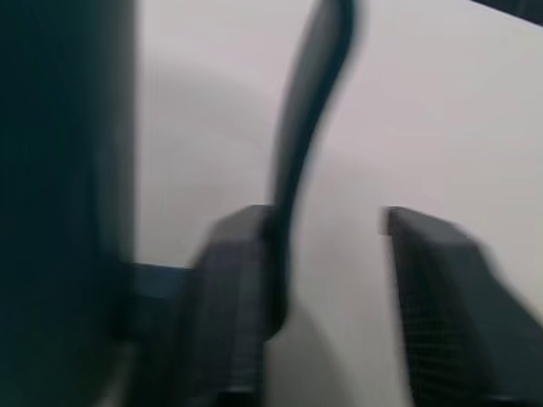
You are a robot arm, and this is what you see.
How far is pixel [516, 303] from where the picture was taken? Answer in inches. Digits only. 2.8
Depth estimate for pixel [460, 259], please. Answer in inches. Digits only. 3.0
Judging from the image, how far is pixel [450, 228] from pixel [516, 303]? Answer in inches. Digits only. 0.7
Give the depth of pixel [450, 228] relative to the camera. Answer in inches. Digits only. 3.4
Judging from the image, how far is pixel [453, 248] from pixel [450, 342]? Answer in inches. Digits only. 0.6
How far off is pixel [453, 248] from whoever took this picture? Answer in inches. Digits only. 3.1
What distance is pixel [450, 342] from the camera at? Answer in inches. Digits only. 2.7
